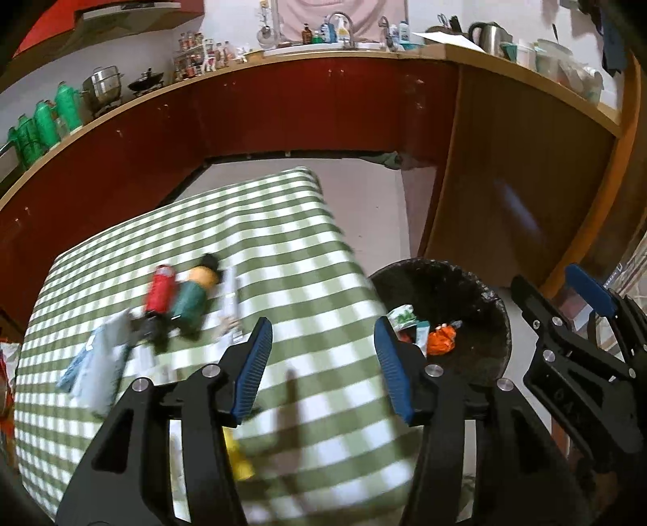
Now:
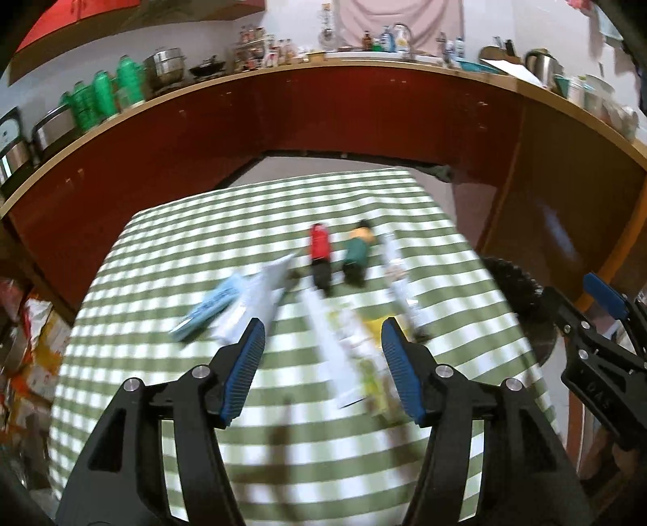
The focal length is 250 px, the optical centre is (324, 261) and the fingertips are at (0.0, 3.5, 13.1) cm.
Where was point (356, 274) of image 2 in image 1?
[186, 327]
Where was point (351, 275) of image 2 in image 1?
[182, 328]
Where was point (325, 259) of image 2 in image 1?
[159, 311]
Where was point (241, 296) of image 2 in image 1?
[85, 359]
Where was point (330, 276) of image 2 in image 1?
[166, 328]
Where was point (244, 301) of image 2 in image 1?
[85, 364]
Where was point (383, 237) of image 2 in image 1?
[229, 272]
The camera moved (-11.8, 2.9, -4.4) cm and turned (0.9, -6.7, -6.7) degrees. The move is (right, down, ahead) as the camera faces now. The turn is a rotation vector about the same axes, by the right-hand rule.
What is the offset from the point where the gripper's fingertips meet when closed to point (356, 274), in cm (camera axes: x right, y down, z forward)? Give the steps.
Match in image 1: (186, 327)
Lens distortion: too large to triangulate
Depth by eye ≈ 21.3 cm
Right of the camera = (x − centre x) × depth ÷ focal length = (356 − 324) × 21.3 ÷ 250 = 2.7 cm
Down from the camera = (y − centre y) × depth ÷ focal length = (274 − 261) × 21.3 ÷ 250 = 1.1 cm
Offset = (right, down, depth) − fingertips = (2.7, 1.1, 21.3) − (0.0, 3.5, 13.1) = (2.7, -2.4, 8.2) cm
Between the fingers? no
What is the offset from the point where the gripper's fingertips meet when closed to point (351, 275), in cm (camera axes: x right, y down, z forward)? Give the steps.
Match in image 1: (182, 328)
Lens distortion: too large to triangulate
Depth by eye ≈ 21.5 cm
Right of the camera = (x − centre x) × depth ÷ focal length = (351 − 324) × 21.5 ÷ 250 = 2.3 cm
Down from the camera = (y − centre y) × depth ÷ focal length = (275 − 261) × 21.5 ÷ 250 = 1.2 cm
Offset = (right, down, depth) − fingertips = (2.3, 1.2, 21.5) − (0.0, 3.5, 13.1) = (2.3, -2.3, 8.4) cm
Between the fingers? no
